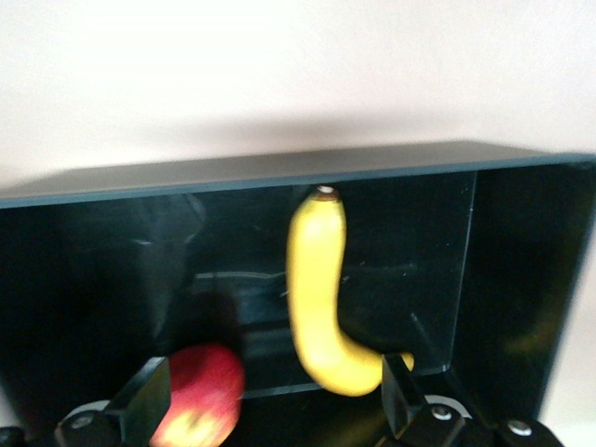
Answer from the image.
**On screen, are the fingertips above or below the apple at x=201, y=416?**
The fingertips appear above the apple at x=201, y=416 in the image.

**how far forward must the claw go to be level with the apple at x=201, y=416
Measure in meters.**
Still 0.08 meters.

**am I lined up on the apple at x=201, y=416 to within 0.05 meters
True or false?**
False.

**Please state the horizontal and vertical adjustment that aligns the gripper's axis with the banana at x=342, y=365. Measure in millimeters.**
Move 43 millimeters right and 59 millimeters down.

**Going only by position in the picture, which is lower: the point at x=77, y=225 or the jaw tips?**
The jaw tips are lower in the picture.

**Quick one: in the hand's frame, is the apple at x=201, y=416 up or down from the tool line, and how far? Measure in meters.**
Shift 0.08 meters down.

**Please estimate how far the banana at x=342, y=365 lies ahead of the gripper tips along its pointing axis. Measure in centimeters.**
Roughly 12 centimeters ahead of the tips.

